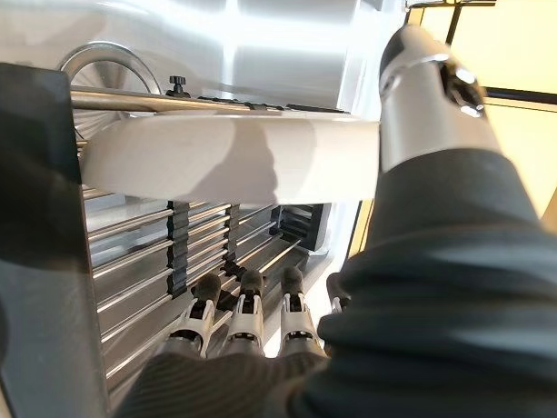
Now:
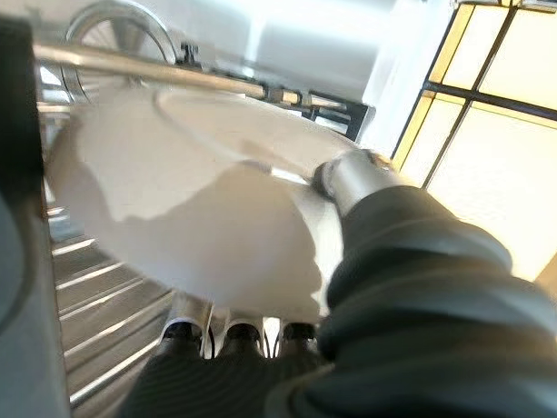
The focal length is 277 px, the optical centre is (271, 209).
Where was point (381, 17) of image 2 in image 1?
[342, 29]
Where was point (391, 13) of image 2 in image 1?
[350, 24]
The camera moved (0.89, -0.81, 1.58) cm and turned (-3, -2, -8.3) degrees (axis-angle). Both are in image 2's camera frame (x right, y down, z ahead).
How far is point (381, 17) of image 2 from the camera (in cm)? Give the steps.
In image 1: (342, 29)
Lens distortion: small
With the camera's turn undone = (342, 29) rotated by (3, 2, 8.3) degrees = (383, 19)
Disparity in x = 383 - 381 = 2 px, too small to triangulate
Depth: about 30.3 cm
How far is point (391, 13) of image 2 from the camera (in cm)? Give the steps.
In image 1: (350, 24)
Lens distortion: small
With the camera's turn undone = (350, 24) rotated by (3, 2, 8.3) degrees = (392, 15)
Disparity in y = 15 - 13 = 2 px, too small to triangulate
Depth: about 29.8 cm
